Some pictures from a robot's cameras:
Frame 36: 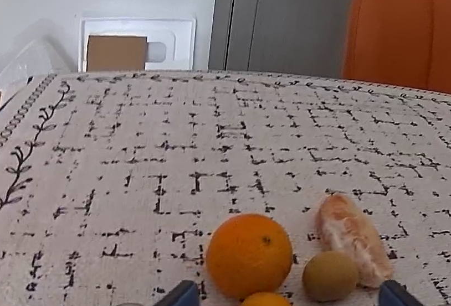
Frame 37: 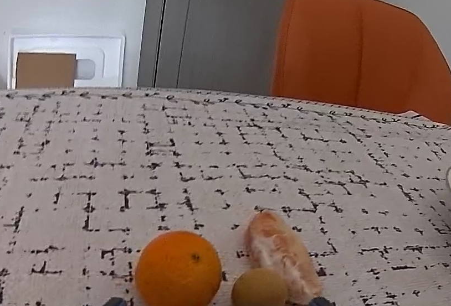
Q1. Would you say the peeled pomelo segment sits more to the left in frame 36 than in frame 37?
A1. no

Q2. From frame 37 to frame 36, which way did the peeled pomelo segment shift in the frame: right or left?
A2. right

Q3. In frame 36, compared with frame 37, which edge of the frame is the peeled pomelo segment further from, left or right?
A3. left

